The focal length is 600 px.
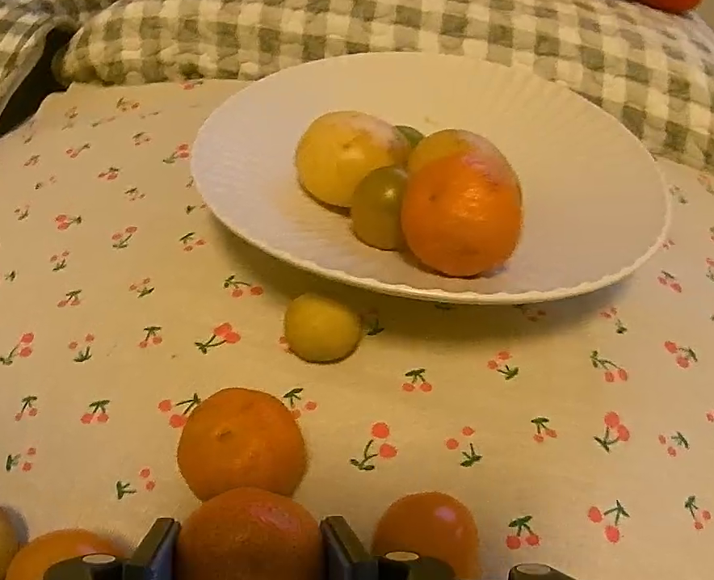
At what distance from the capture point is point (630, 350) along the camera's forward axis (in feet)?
0.759

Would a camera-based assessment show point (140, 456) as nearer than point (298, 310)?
Yes

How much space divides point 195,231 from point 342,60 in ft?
0.444

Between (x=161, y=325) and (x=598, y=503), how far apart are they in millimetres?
178

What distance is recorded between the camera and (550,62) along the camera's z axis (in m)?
0.354

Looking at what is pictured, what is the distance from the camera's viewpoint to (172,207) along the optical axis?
296 millimetres

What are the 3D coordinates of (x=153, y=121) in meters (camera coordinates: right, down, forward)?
(-0.124, -0.111, 0.358)

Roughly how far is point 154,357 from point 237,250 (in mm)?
68

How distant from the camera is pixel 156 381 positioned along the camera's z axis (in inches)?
8.35

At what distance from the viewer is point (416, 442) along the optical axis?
0.196 m

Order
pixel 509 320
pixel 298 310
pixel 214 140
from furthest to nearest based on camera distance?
pixel 214 140 > pixel 509 320 > pixel 298 310

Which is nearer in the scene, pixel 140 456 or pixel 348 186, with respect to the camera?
pixel 140 456

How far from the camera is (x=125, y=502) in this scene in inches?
6.86

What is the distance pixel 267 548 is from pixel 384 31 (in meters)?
0.343

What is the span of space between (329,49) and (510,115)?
5.30 inches

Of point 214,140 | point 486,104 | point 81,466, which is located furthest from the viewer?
point 486,104

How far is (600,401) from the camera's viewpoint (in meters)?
0.210

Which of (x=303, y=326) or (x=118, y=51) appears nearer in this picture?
(x=303, y=326)

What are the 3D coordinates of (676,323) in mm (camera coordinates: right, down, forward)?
(147, 9, 248)

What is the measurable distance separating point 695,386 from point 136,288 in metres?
0.243

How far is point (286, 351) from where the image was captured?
225 mm

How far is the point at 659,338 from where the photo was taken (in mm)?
239

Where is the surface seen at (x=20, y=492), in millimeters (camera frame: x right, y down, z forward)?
(-114, 67, 173)
